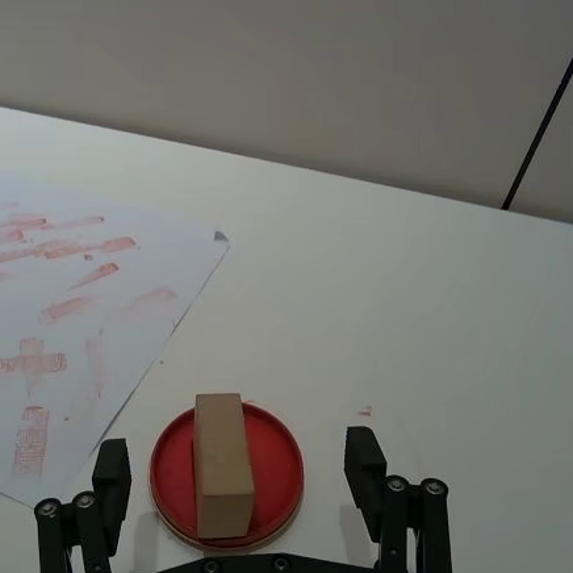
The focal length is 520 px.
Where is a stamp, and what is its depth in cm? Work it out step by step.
Pixel: (225, 461)
Edges: (220, 393), (226, 536)
Apparent size = √((226 − 220)² + (536 − 393)²) = 143 px
Physical size ≈ 5.2 cm
Depth = focal length × physical size / apparent size = 520 × 5.2 / 143 = 18.9 cm
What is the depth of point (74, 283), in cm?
30.9
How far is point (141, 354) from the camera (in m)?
0.274
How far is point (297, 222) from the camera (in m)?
0.353
